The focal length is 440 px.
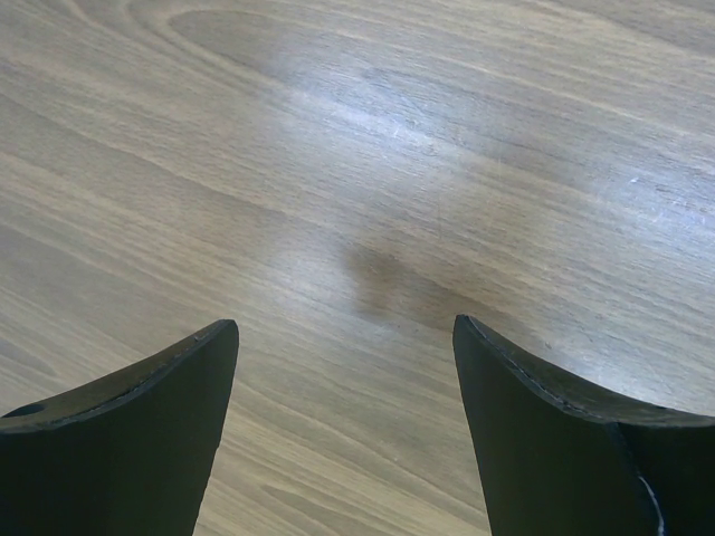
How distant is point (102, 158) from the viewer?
0.22m

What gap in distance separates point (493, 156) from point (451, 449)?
5.18 inches

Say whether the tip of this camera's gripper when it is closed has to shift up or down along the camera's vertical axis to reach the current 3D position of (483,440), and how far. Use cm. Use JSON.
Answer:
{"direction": "down", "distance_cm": 2.6}

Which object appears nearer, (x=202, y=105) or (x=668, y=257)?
(x=668, y=257)

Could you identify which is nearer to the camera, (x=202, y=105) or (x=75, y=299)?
(x=202, y=105)

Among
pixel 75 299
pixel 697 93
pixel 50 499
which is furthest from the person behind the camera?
pixel 75 299

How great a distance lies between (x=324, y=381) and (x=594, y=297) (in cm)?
12.5

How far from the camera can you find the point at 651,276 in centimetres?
16.5

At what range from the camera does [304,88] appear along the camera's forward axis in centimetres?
18.7

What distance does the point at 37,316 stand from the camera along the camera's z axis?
0.854 ft

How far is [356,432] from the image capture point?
0.22 m

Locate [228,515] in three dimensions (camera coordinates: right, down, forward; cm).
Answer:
(-7.6, 14.1, 25.2)

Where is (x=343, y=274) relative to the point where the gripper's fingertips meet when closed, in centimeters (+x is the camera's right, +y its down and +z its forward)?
(-0.2, -1.8, 5.1)

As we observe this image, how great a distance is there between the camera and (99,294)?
0.796 ft

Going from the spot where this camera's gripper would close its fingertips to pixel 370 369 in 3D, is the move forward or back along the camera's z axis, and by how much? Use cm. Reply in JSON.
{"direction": "forward", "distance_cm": 5.7}

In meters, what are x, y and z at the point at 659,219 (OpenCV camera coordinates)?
(0.110, -0.019, 0.160)

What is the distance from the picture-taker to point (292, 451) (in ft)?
0.75

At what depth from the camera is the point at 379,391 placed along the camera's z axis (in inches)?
8.17

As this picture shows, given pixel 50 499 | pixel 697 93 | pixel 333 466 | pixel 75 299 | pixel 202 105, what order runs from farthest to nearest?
pixel 75 299 → pixel 333 466 → pixel 202 105 → pixel 697 93 → pixel 50 499

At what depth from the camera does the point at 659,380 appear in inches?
6.78

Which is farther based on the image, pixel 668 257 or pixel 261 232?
pixel 261 232

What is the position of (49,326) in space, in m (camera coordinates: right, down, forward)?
(-0.184, 0.033, 0.259)

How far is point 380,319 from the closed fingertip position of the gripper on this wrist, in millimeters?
53

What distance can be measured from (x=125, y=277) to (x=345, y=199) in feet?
0.43

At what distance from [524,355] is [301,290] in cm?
12.3

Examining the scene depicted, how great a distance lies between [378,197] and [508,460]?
4.73 inches

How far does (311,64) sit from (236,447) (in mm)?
196
